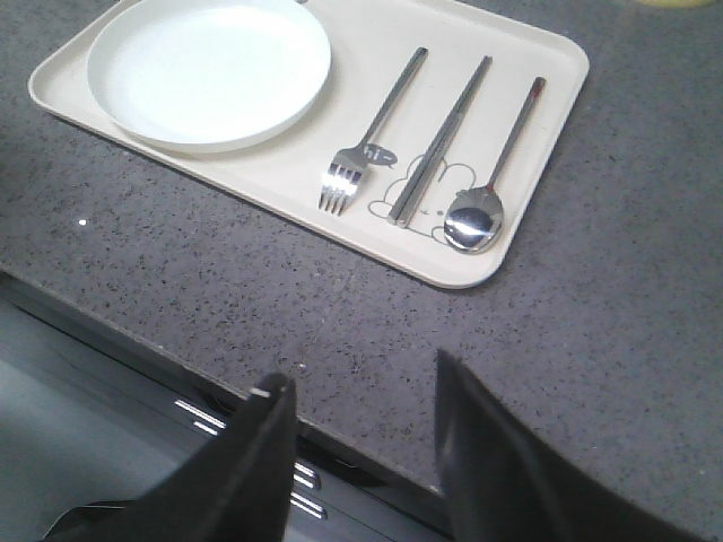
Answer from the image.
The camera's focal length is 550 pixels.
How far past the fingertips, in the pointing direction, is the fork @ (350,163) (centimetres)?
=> About 28.4 centimetres.
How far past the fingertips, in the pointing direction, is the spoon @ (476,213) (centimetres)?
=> About 25.7 centimetres.
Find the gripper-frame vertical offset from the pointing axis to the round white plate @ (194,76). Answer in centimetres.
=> The gripper should go 5.1 centimetres up.
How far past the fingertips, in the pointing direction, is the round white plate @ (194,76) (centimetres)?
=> About 36.0 centimetres.
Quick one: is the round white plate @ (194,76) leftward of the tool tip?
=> yes
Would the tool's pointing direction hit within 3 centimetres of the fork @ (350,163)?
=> yes
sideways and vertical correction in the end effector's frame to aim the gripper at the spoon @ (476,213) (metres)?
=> Shift 0.073 metres to the right and 0.031 metres down.
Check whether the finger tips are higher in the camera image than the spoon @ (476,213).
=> No.
